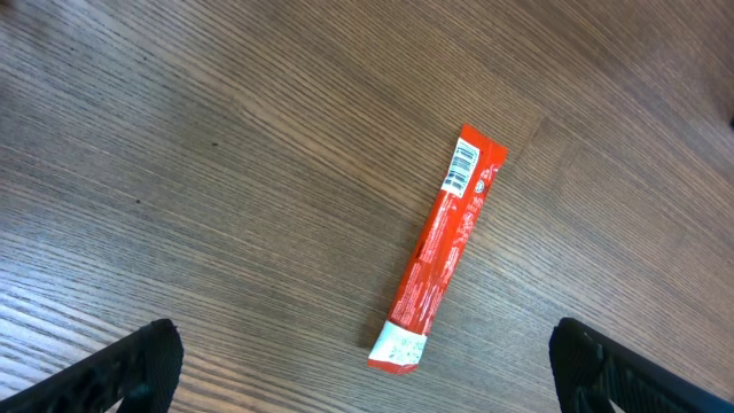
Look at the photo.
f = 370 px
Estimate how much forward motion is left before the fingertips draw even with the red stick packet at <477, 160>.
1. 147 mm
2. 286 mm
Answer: 1. 147 mm
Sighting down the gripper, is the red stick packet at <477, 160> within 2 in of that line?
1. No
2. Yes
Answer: 1. No
